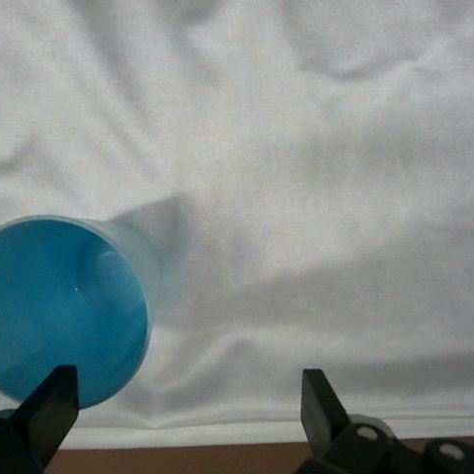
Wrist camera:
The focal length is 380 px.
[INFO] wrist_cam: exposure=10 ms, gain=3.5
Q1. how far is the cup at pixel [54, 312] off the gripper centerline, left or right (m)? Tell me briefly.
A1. Roughly 0.073 metres left for the cup at pixel [54, 312].

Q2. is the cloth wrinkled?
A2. Yes, it's wrinkled.

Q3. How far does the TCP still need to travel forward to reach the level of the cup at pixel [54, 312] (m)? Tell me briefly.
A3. Looks like 0.036 metres.

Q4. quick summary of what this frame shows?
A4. A cup with a blue interior sits on wrinkled pale fabric, with two dark gripper fingers at the bottom edge.

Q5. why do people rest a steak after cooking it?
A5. Resting helps the meat hold on to its juices when it's cut.

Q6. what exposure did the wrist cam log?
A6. The logged exposure was 10 ms.

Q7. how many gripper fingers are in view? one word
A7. Two

